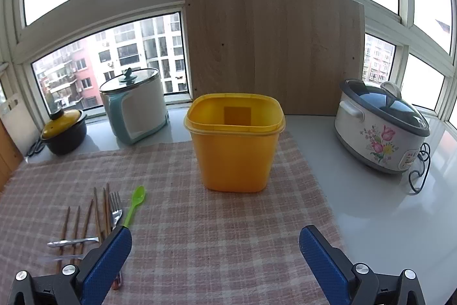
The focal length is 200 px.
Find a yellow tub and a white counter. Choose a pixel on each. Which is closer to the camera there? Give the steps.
Yellow tub: pixel (234, 144), depth ~ 26.8 cm
White counter: pixel (365, 206), depth ~ 30.4 cm
Comparison: 26.8 < 30.4
Answer: yellow tub
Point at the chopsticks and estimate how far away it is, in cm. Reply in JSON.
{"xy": [86, 223], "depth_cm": 30.9}
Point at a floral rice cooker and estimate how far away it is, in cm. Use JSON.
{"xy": [381, 125], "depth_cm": 29.3}
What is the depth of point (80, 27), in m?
0.38
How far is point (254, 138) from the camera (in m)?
0.26
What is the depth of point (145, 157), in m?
0.44
